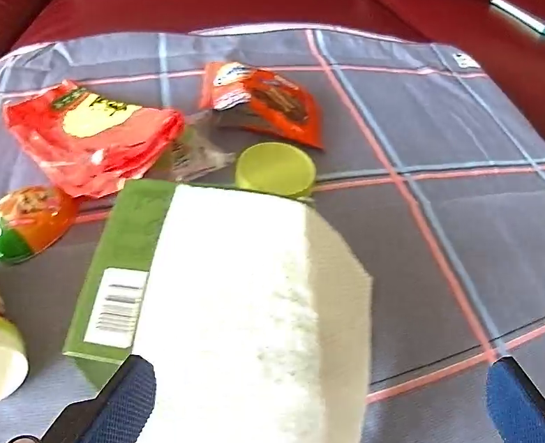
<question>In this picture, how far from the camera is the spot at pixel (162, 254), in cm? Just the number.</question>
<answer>17.8</answer>
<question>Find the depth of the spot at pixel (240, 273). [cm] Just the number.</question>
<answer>17.5</answer>
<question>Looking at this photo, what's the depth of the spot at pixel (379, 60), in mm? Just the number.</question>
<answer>448</answer>
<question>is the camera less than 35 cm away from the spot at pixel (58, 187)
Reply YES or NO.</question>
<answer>YES</answer>
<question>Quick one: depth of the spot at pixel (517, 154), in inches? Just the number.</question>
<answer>14.8</answer>
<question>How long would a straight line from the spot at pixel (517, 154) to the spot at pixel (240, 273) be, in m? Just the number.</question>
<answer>0.339</answer>
